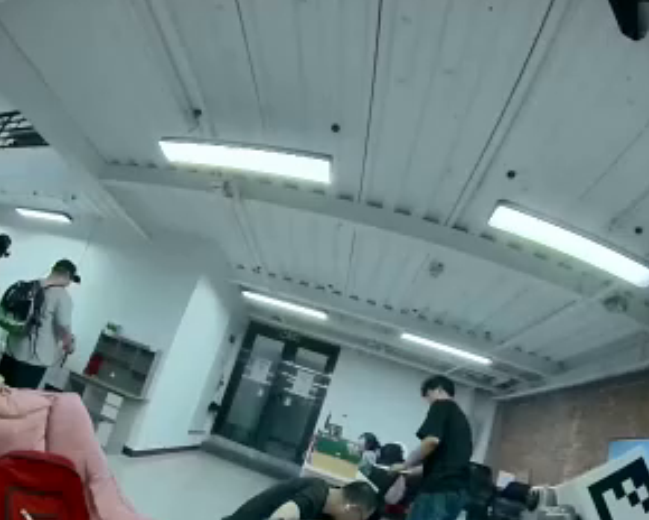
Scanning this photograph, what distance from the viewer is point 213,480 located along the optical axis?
330.8 centimetres

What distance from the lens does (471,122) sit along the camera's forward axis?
2017mm

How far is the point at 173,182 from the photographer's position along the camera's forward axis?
3.158 meters

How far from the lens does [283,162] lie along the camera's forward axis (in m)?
2.163

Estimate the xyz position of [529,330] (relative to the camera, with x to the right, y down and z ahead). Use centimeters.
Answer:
(252.8, 73.4, 385.9)

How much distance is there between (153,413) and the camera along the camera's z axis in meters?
3.314

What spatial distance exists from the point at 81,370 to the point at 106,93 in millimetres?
3082

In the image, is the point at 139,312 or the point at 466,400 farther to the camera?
the point at 466,400

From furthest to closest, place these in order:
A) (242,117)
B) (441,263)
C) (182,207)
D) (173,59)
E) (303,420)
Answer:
(303,420) > (182,207) > (441,263) > (242,117) > (173,59)

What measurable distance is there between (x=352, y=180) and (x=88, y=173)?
2664 millimetres

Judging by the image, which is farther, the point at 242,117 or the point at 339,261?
the point at 339,261

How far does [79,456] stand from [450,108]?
8.047 feet

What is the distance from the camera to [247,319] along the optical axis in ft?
16.989

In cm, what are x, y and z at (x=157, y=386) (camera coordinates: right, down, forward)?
(-192.0, 138.1, 338.6)

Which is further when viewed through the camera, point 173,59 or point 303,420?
point 303,420

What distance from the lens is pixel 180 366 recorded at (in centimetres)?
383.6

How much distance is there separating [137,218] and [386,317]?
355.7cm

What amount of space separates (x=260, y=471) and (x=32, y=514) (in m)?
4.356

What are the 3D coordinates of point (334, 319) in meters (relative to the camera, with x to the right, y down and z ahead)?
(0.157, 0.855, 4.940)

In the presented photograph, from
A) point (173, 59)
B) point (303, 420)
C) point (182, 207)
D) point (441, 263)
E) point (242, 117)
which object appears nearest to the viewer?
point (173, 59)

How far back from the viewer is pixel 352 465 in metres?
2.298

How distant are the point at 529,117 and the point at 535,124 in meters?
0.061

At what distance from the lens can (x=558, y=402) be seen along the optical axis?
391.6 centimetres
